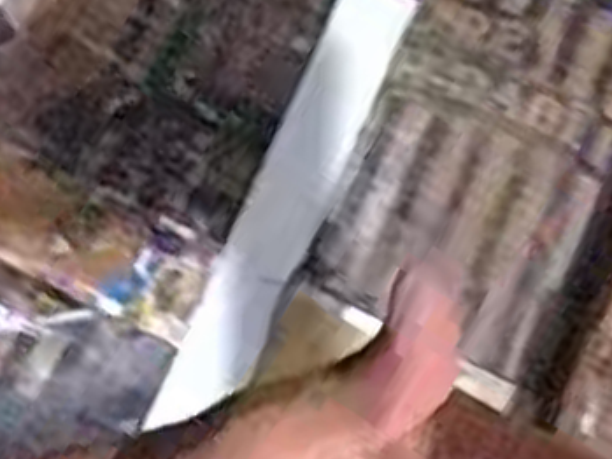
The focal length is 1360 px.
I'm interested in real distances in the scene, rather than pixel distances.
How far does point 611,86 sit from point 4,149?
0.328 meters

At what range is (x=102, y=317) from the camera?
26.68 inches

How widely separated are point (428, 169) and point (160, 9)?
168 mm

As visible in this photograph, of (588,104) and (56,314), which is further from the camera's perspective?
(588,104)

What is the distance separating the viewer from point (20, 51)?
0.713 m

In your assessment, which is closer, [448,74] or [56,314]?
[56,314]

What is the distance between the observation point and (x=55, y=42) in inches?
28.30

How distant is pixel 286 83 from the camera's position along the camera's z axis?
2.412ft

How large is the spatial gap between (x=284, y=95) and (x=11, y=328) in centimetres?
19.2

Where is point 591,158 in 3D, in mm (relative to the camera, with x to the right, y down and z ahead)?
(150, -38, 745)

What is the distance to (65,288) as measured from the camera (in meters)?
0.680

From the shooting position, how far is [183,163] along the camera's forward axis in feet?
2.331

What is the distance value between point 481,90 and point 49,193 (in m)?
0.239

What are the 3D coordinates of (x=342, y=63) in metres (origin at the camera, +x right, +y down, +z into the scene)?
(0.019, -0.089, 0.737)

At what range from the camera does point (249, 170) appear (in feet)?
2.342

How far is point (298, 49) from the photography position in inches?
29.21

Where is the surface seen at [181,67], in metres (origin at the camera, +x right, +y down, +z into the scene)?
(-0.067, -0.087, 0.728)

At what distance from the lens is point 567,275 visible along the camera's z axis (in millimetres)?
723

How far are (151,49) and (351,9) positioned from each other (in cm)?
11.0

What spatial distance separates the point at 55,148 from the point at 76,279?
0.237 ft
